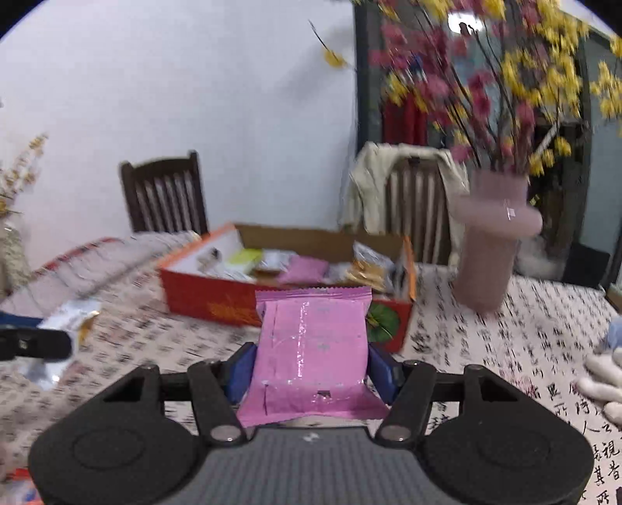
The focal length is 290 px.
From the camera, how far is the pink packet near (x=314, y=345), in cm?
12.6 cm
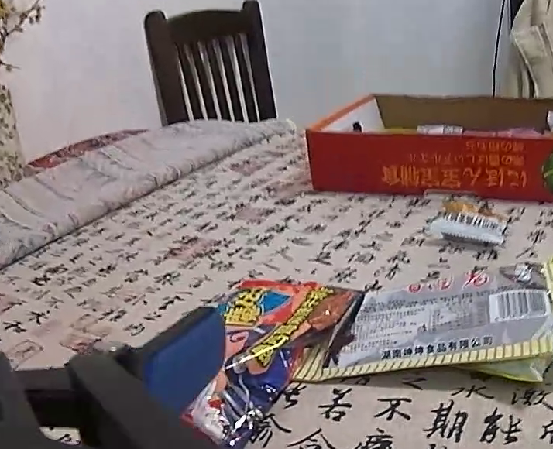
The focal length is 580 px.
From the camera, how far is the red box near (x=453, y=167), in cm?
55.7 cm
